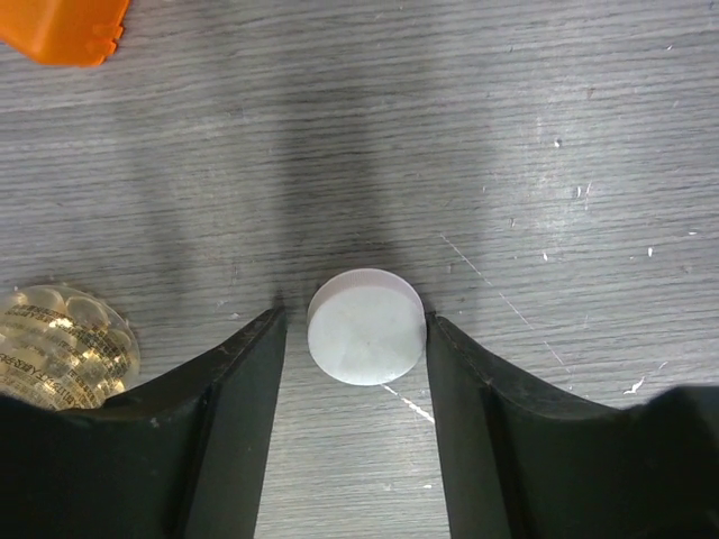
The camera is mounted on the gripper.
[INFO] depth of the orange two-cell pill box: 95 millimetres
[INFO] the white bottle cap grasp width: 37 millimetres
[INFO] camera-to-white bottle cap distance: 139 millimetres
